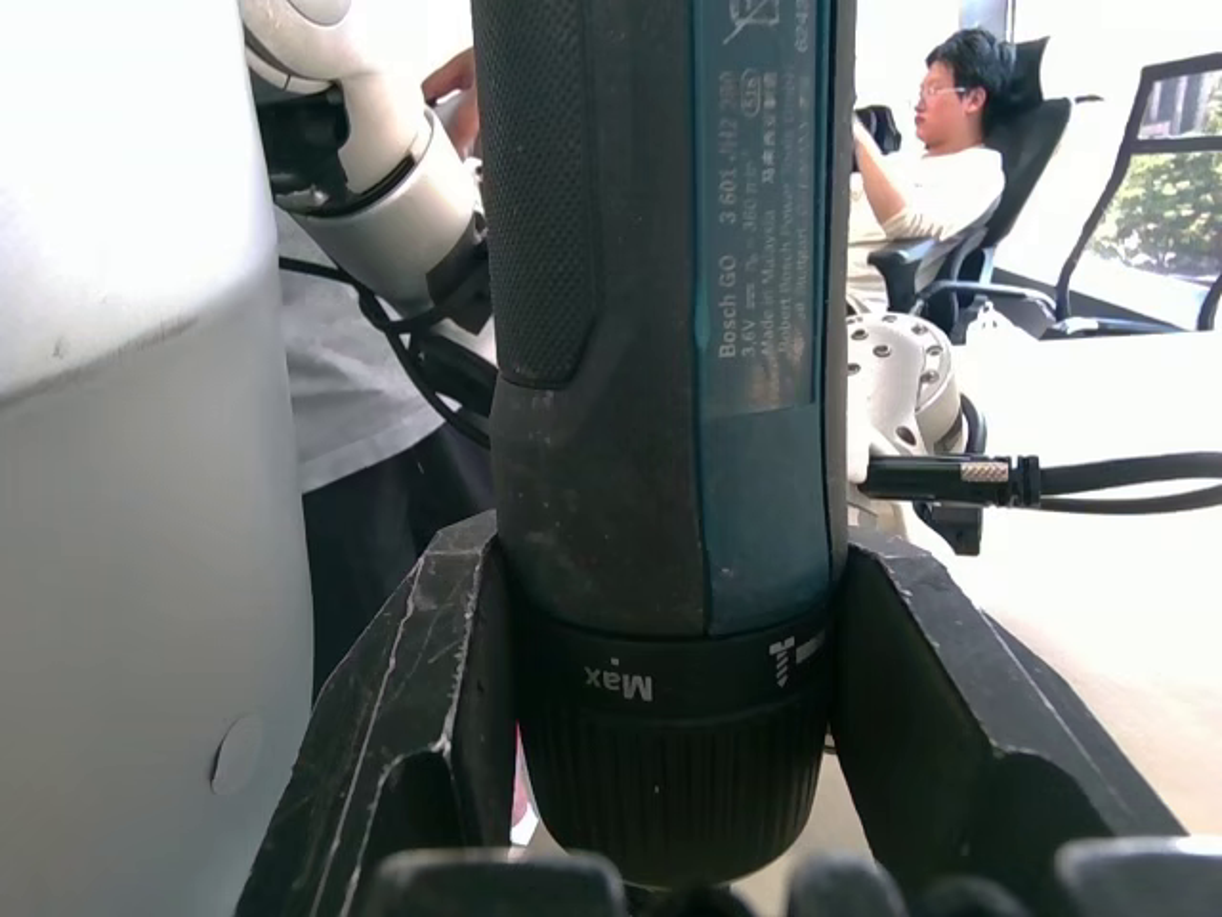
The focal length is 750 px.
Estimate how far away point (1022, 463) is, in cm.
13.2
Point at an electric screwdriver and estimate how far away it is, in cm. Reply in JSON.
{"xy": [669, 153], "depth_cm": 6.1}
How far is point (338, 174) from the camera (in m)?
0.243
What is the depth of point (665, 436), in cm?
6.7
